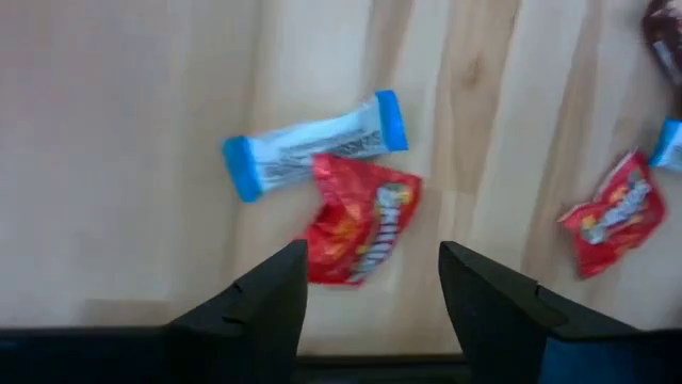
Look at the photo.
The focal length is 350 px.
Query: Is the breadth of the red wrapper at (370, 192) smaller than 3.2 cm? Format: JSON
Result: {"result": false}
